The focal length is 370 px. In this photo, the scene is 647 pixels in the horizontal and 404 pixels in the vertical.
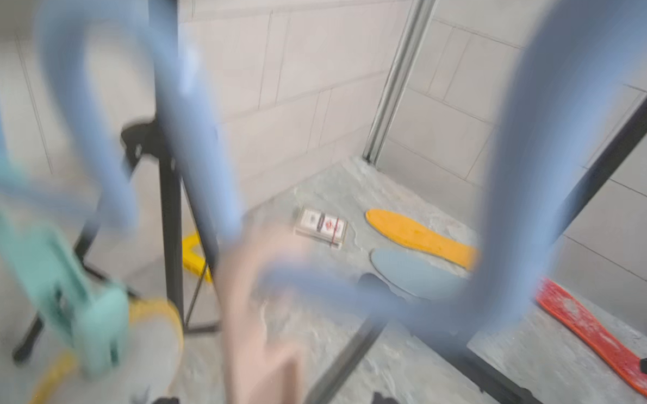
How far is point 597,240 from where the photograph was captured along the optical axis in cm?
75.2

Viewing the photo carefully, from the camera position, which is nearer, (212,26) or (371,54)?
(212,26)

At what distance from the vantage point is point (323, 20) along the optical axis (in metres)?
0.587

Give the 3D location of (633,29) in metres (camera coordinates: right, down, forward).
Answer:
(0.041, -0.022, 0.055)

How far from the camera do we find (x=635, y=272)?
2.415 ft

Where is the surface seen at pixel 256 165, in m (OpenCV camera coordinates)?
(-0.123, -0.059, 0.640)

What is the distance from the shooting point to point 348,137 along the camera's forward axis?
862mm

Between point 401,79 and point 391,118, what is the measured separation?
0.313ft

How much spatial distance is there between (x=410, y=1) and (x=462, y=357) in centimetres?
63.1

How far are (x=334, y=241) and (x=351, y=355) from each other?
0.207 meters

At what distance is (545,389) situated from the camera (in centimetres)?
54.6

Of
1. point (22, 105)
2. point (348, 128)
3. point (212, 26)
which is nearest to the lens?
point (22, 105)

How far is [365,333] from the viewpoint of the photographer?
53.0 centimetres

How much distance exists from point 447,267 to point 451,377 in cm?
20.4

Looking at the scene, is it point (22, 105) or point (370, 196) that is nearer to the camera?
point (22, 105)

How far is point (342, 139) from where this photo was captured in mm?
842

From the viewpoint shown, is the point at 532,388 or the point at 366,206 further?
the point at 366,206

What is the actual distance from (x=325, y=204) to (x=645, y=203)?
542mm

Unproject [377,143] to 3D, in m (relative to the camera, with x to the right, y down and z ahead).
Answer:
(0.129, -0.137, 0.953)

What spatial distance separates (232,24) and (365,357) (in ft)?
1.463

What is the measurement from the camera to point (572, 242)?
780 mm

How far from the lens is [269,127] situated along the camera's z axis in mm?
615

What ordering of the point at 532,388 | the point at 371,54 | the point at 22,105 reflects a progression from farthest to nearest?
the point at 371,54
the point at 532,388
the point at 22,105
